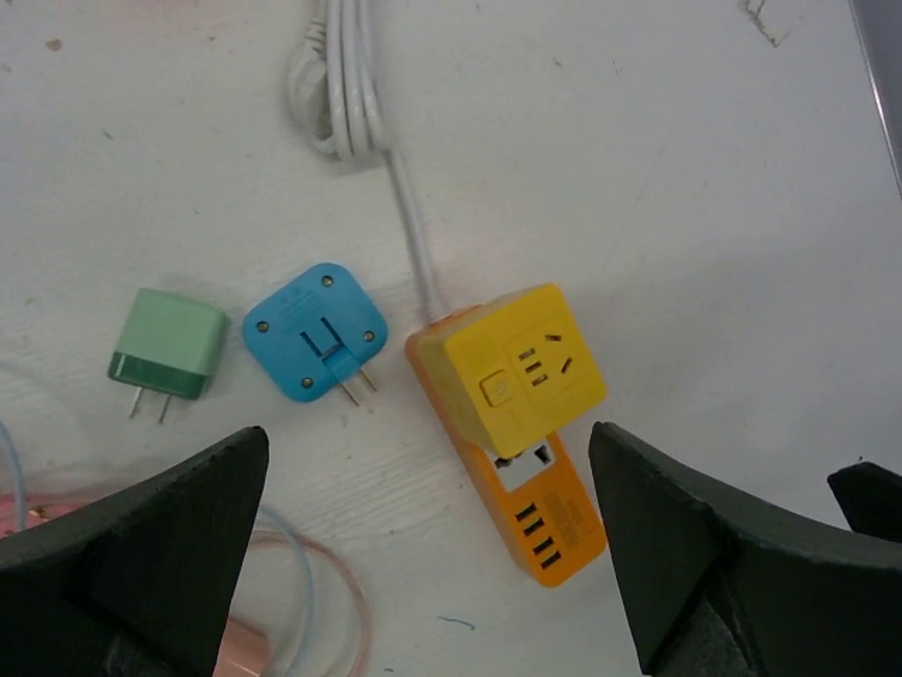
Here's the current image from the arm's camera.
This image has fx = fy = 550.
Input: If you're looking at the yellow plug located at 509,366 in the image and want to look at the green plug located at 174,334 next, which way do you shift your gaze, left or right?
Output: left
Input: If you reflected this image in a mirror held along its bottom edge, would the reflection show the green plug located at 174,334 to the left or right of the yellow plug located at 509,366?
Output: left
